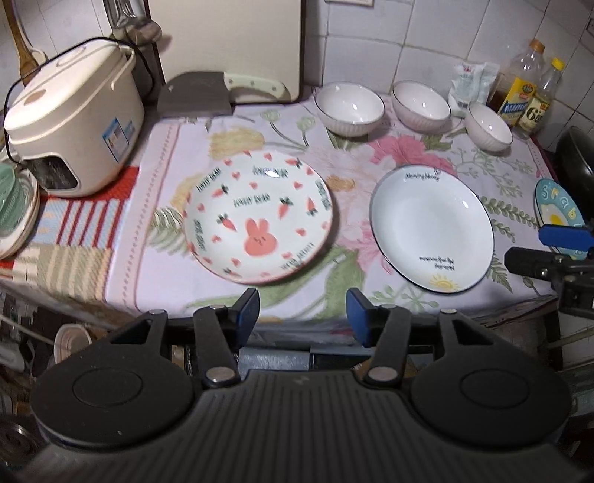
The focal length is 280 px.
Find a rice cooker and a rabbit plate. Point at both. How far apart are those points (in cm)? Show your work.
Rice cooker: pixel (74, 122), depth: about 27.1 cm
Rabbit plate: pixel (260, 219), depth: about 38.1 cm
Offset across the image: about 29.5 cm
Depth offset = 38.1 - 27.1 = 11.0 cm
Total distance = sqrt(offset across the image^2 + depth offset^2) = sqrt(29.5^2 + 11.0^2) = 31.5 cm
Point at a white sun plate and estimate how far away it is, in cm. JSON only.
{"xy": [432, 228], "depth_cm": 37.0}
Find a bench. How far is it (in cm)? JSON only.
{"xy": [156, 156], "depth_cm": 43.1}
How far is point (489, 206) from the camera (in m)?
0.407
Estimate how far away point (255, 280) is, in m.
0.323
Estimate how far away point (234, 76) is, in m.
0.430
